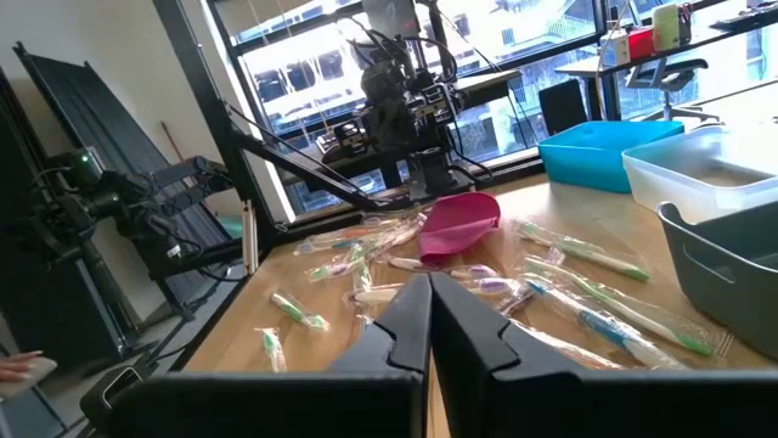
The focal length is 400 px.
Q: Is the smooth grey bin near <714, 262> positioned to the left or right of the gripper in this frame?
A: right
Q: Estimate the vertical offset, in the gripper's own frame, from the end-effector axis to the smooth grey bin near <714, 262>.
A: 0.066 metres down
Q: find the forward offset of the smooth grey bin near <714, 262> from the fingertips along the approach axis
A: 0.145 metres
